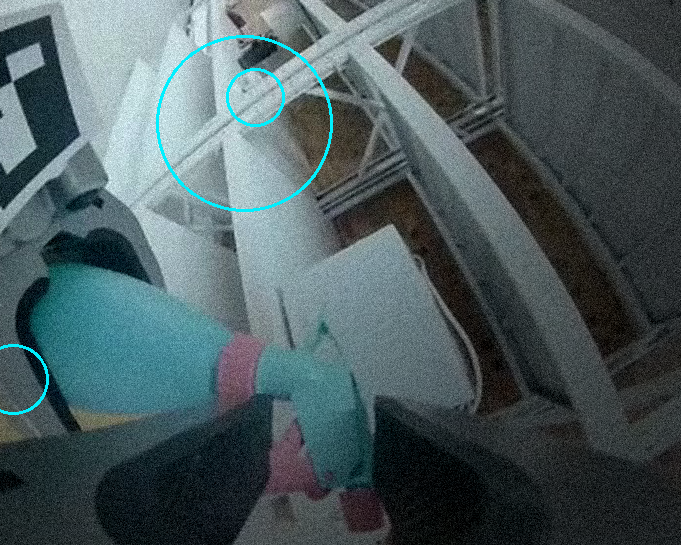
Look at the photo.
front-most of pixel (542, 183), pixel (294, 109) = Pixel (542, 183)
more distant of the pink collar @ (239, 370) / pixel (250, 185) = Pixel (250, 185)
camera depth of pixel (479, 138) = 42.9 inches
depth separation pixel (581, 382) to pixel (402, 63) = 20.0 inches
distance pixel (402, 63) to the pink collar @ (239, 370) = 39.7 inches
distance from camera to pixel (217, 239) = 48.1 inches
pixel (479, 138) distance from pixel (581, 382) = 42.4 inches
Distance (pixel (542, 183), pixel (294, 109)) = 57.8 inches
